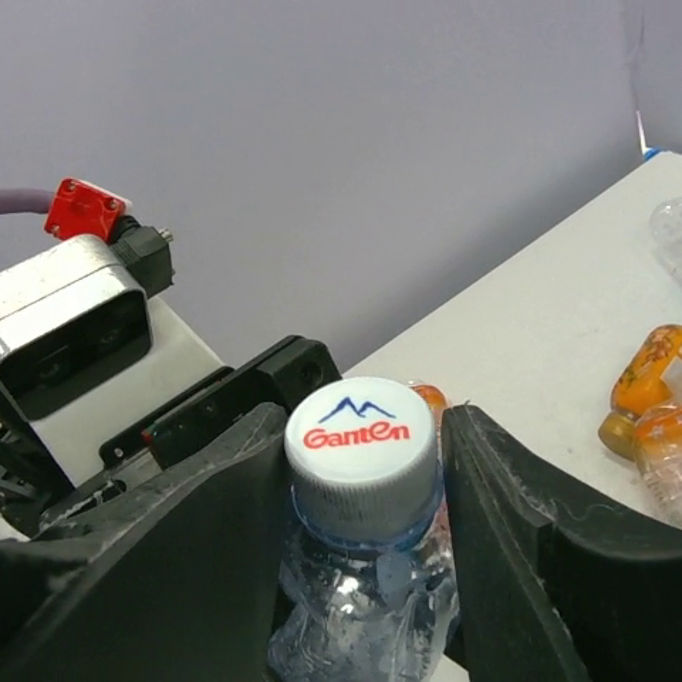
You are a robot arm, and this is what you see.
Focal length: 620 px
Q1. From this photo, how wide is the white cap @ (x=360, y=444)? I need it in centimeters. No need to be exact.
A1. 3 centimeters.

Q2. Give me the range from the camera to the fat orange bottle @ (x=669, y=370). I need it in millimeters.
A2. 506 millimeters.

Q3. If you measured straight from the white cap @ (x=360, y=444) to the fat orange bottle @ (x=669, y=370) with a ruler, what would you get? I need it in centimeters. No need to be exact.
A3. 46 centimeters.

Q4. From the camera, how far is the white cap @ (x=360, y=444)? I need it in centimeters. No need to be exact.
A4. 12 centimeters.

